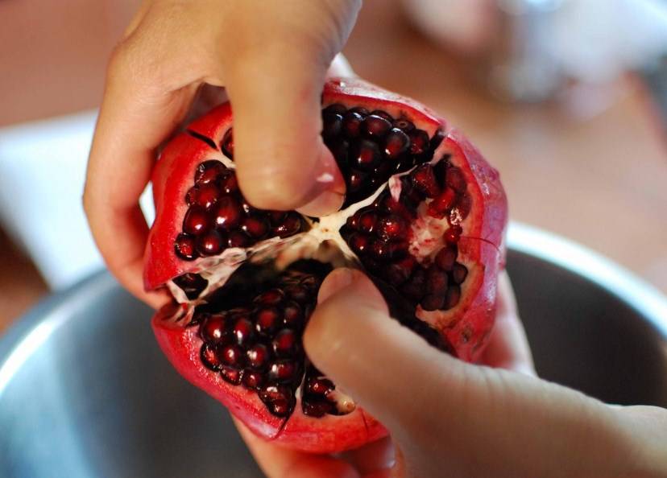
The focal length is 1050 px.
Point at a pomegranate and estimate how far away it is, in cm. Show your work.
Pixel: (292, 253)
Opposite edges: (160, 343), (492, 169)
Apparent size = √((492 - 160)² + (343 - 169)²) = 375 px
True size ≈ 9.3 cm
Distance = focal length × true size / apparent size = 1050 × 9.3 / 375 = 26.0 cm
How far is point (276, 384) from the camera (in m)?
0.259
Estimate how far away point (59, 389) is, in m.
0.301
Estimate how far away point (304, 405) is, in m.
0.264
